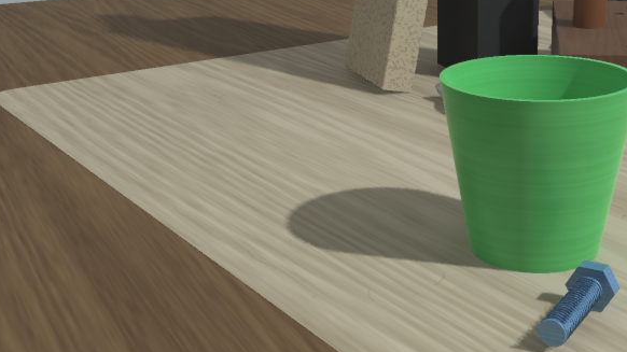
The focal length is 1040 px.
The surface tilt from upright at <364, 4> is 11 degrees.
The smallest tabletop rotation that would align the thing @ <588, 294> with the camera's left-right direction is 56 degrees.
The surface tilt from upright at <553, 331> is 0 degrees.
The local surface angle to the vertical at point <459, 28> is 0 degrees.
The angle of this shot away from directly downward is 71 degrees.
